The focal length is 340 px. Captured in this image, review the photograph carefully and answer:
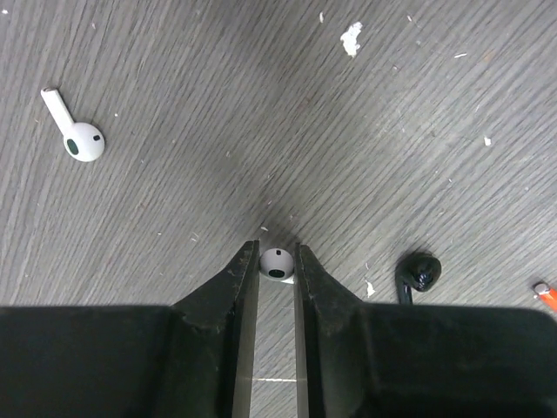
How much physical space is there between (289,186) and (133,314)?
0.111 meters

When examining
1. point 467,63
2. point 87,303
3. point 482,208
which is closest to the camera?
point 467,63

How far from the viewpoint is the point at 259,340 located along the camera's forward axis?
0.182 metres

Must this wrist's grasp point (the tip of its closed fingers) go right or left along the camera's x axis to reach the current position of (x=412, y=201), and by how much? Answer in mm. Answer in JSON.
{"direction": "right", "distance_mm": 57}

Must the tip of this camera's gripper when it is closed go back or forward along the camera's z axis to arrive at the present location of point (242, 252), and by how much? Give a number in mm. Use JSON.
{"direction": "back", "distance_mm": 23}

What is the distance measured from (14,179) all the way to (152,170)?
0.234ft

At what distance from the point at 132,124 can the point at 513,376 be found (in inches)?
5.76

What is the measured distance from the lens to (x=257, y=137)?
136 millimetres

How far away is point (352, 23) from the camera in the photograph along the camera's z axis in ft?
0.379

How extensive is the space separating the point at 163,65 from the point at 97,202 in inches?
2.85

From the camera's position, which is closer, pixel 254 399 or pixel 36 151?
pixel 36 151

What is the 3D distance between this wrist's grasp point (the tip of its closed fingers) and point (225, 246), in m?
0.025

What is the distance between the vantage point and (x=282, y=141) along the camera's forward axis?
136mm

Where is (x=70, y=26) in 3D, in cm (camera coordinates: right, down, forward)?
(-7.9, -6.9, 12.7)

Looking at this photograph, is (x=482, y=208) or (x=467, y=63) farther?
(x=482, y=208)

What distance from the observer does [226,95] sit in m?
0.131

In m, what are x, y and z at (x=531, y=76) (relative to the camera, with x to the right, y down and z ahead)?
(0.086, -0.046, 0.115)

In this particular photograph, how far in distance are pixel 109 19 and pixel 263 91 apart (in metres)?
0.063

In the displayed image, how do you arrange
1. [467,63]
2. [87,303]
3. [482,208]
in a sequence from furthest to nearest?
1. [87,303]
2. [482,208]
3. [467,63]

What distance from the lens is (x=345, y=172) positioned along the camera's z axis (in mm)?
138

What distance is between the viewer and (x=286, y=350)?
0.183 meters

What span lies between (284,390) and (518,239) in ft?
0.476

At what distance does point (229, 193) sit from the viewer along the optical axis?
149 millimetres

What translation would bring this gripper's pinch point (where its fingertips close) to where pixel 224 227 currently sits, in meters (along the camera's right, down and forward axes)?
(-0.022, -0.009, 0.007)

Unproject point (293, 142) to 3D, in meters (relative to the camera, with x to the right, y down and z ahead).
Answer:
(0.006, -0.027, 0.135)

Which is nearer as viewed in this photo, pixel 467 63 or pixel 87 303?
pixel 467 63

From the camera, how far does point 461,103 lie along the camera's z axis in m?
0.122
